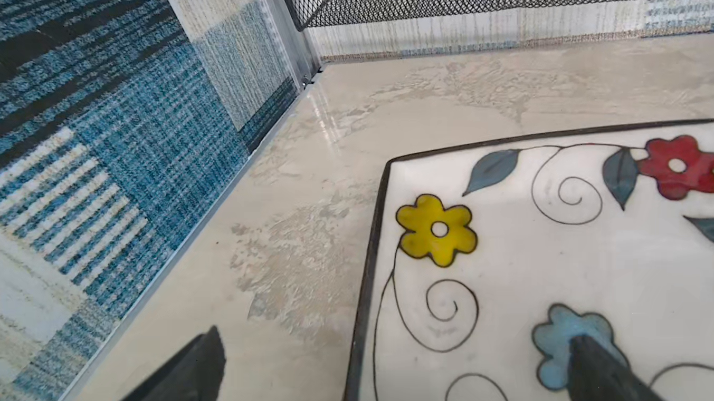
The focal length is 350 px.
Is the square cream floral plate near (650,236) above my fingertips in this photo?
Yes.

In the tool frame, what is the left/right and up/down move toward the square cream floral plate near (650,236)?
Right: 0.130 metres, down: 0.026 metres.

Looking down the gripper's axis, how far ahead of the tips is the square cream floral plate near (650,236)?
0.077 metres.

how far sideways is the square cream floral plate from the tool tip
Right: 0.130 metres.

